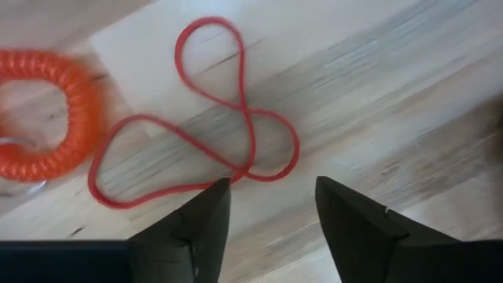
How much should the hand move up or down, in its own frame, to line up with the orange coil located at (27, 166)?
1.3 centimeters up
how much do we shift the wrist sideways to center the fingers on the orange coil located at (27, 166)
9.9 centimeters left
